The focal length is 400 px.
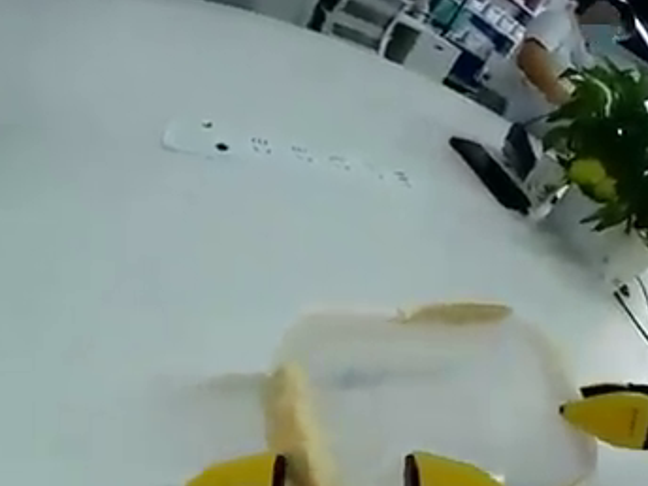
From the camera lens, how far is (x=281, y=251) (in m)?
0.275

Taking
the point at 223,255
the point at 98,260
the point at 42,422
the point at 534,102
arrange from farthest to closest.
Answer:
the point at 534,102, the point at 223,255, the point at 98,260, the point at 42,422

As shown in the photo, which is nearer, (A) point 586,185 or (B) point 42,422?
(B) point 42,422

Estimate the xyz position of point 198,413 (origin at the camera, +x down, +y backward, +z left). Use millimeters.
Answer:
(80, -171, 61)

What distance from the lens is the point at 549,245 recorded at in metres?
0.536

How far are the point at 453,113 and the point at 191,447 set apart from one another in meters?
0.827

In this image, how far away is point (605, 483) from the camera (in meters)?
0.239

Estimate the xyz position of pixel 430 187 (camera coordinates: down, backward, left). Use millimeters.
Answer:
(-68, -464, -127)

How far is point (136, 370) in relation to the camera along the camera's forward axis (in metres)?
0.172

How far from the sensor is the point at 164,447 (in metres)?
0.152

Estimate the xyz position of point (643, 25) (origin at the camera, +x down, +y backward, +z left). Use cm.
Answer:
(-330.0, -367.5, -447.5)

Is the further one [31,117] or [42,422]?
[31,117]

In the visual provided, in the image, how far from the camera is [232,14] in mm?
696

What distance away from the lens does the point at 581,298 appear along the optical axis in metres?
0.465

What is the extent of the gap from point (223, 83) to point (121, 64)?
0.124m

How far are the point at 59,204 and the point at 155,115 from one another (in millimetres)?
145

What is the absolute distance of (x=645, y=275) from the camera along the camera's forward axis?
80.3cm

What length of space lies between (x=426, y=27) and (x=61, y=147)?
3291 millimetres

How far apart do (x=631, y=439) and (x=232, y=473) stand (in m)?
0.177

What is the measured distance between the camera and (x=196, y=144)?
1.058 ft

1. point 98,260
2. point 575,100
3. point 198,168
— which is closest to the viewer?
point 98,260

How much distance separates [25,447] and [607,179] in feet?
2.132

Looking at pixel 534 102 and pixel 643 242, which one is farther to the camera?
pixel 534 102
